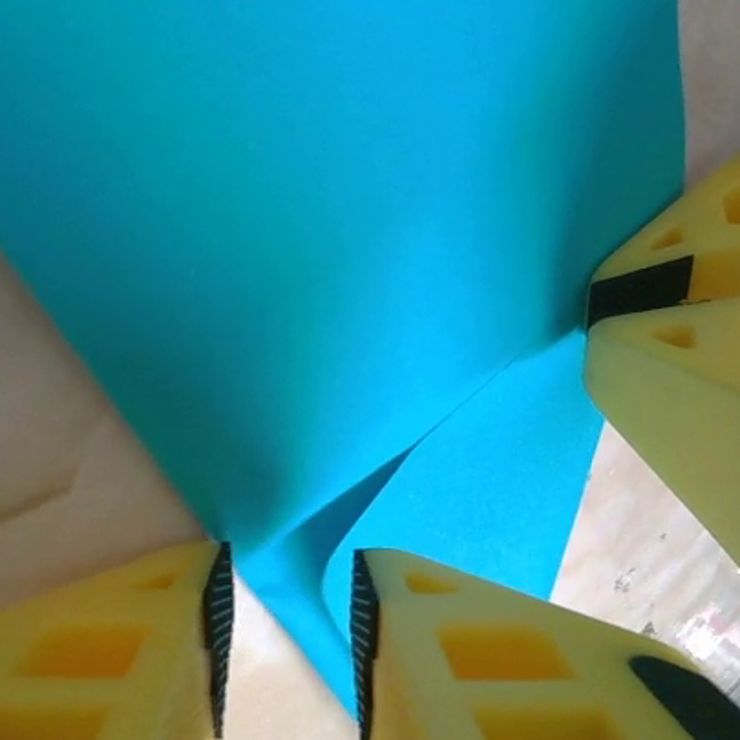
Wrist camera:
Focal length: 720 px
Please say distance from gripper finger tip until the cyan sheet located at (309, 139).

roughly 5.6 cm

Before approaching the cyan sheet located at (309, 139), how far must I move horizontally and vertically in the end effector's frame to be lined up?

0.2 cm right, then 5.4 cm up

